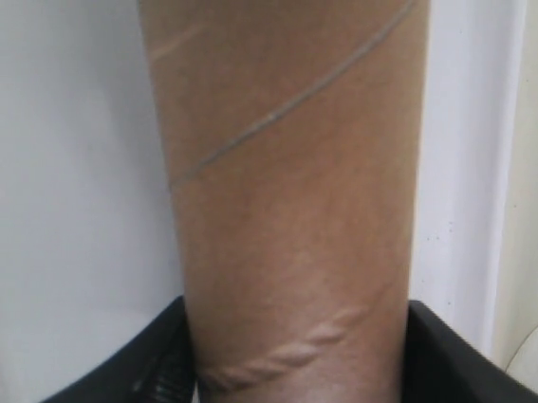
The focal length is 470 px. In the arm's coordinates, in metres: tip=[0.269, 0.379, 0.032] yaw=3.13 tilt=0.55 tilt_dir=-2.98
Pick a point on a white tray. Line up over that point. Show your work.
White tray: at (75, 190)
Where the gripper would land: (248, 287)
Gap right in the image ≈ -0.045 m
Gap up in the image ≈ 0.035 m
Image right, in the arm's axes = (cos(yaw), sin(yaw)) = (cos(3.13), sin(3.13)) = (-1.000, 0.012)
Image up, in the arm's axes = (-sin(yaw), cos(yaw)) = (-0.012, -1.000)
Move = gap right × image right + gap up × image up = -0.045 × (-1.000, 0.012) + 0.035 × (-0.012, -1.000) = (0.045, -0.036) m
Target = tip + move = (0.269, 0.379) + (0.045, -0.036) = (0.314, 0.343) m
Distance to move = √(0.045² + (-0.036)²) = 0.058 m
Lined up before the move (within 0.02 m)? 0.058 ≥ 0.02, so no
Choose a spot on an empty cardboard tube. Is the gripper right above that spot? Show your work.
Empty cardboard tube: at (294, 190)
Where the gripper would land: (248, 287)
Gap right in the image ≈ -0.021 m, ignoring height (the point only appears right of the landing spot because of the viewpoint)
Gap up in the image ≈ 0.046 m
Image right, in the arm's axes = (cos(yaw), sin(yaw)) = (cos(3.13), sin(3.13)) = (-1.000, 0.012)
Image up, in the arm's axes = (-sin(yaw), cos(yaw)) = (-0.012, -1.000)
Move = gap right × image right + gap up × image up = -0.021 × (-1.000, 0.012) + 0.046 × (-0.012, -1.000) = (0.020, -0.046) m
Target = tip + move = (0.269, 0.379) + (0.020, -0.046) = (0.289, 0.333) m
Distance to move = √(0.020² + (-0.046)²) = 0.050 m
Lined up (within 0.02 m)? 0.050 ≥ 0.02, so no
